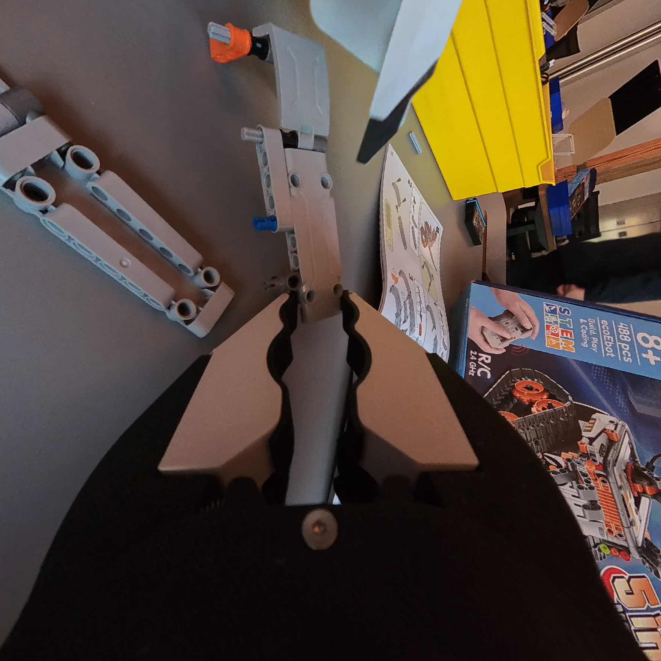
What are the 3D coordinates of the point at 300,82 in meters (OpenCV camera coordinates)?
(-0.012, -0.097, 0.114)

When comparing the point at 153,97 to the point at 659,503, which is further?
the point at 659,503

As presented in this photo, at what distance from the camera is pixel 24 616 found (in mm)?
45

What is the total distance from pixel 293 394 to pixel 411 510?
0.105 metres

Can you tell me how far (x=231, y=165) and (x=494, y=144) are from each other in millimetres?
293

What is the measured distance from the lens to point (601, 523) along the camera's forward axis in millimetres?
215

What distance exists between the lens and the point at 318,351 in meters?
0.170

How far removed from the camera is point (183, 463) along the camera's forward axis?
0.065 metres

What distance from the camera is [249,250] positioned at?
0.136 m

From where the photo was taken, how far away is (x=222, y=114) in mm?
128

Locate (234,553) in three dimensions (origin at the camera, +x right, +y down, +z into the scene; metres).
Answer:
(-0.015, 0.035, 0.049)

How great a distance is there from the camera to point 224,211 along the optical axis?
127mm

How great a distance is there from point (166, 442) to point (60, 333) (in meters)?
0.049

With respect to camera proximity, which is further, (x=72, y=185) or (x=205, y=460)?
(x=72, y=185)

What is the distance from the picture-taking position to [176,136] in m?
0.112

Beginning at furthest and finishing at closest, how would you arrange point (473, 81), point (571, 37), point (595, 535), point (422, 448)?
point (571, 37)
point (473, 81)
point (595, 535)
point (422, 448)

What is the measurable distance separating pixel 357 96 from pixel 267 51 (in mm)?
125

